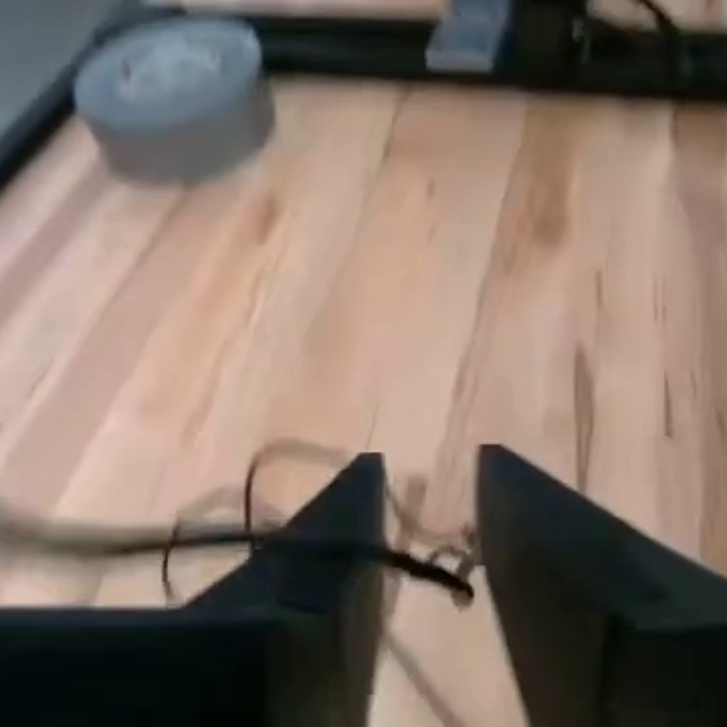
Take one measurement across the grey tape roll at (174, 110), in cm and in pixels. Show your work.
Actual size: about 12.4 cm
Opposite edges: (87, 123), (264, 79)
Apparent size = sqrt((264 - 87)^2 + (123 - 79)^2) = 182 px
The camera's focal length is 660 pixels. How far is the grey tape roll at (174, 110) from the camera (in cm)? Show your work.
Distance from the camera = focal length * actual size / apparent size = 660 * 12.4 / 182 = 45.0 cm
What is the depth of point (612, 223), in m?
0.399
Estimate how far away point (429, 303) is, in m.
0.375
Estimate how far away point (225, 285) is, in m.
0.399
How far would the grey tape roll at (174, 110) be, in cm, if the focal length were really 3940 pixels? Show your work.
Distance from the camera = focal length * actual size / apparent size = 3940 * 12.4 / 182 = 268.4 cm
